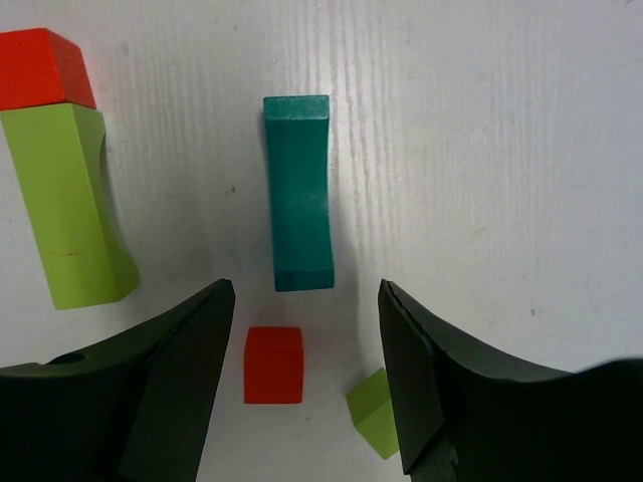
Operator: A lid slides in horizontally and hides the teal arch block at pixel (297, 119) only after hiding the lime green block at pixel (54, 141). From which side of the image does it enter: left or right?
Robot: left
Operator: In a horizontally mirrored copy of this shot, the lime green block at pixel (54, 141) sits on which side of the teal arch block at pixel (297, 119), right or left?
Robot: right
